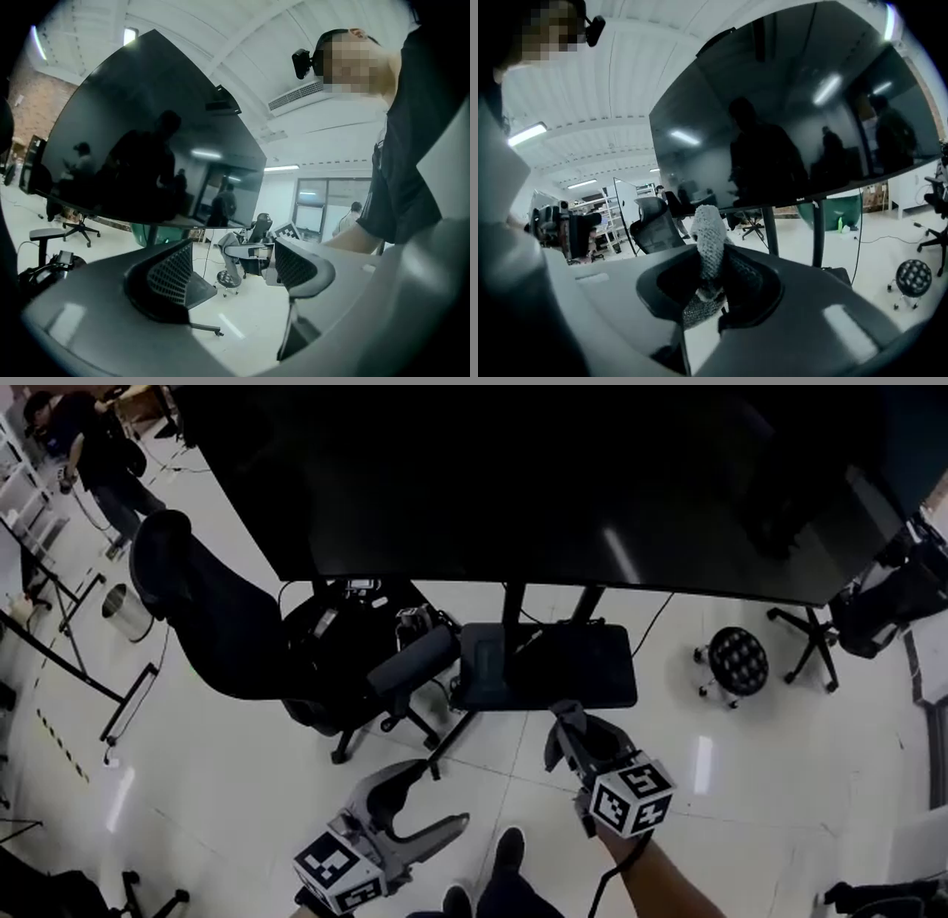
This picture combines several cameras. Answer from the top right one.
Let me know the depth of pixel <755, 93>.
258 mm

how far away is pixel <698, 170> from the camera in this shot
436 mm

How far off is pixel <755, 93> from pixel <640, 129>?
2899 mm

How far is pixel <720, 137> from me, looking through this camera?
355 mm

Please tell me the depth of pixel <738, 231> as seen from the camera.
2411 mm

